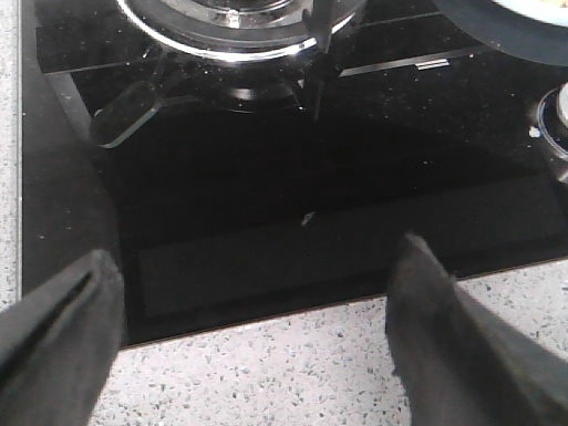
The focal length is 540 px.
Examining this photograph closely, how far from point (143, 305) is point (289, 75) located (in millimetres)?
157

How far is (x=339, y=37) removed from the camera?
1.102 feet

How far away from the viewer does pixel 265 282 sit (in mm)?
271

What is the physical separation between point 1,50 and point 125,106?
9.3 centimetres

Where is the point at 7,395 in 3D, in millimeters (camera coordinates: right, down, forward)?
(-36, 23, 71)

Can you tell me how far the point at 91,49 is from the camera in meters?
0.33

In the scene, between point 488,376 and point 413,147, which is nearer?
point 488,376

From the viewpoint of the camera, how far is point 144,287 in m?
0.27

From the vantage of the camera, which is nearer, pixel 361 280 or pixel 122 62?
pixel 361 280

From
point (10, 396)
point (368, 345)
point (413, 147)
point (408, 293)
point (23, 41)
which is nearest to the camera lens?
point (10, 396)

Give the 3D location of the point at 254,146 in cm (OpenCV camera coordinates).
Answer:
(-1.7, -3.7, 30.1)

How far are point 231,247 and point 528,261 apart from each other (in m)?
0.15

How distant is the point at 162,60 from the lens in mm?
323

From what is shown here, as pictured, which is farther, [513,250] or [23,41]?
[23,41]

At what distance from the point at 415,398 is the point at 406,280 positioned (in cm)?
2.1

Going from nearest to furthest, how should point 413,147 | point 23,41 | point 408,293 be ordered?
point 408,293 → point 413,147 → point 23,41

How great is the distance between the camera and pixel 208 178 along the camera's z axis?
0.29 metres

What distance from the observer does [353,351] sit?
0.26 meters

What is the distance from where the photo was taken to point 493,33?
0.34m

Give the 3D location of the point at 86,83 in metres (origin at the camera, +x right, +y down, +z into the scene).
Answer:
(-0.117, -0.077, 0.315)

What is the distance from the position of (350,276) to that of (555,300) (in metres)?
0.10

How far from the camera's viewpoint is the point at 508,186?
11.73 inches

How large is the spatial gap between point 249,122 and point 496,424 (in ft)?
0.81
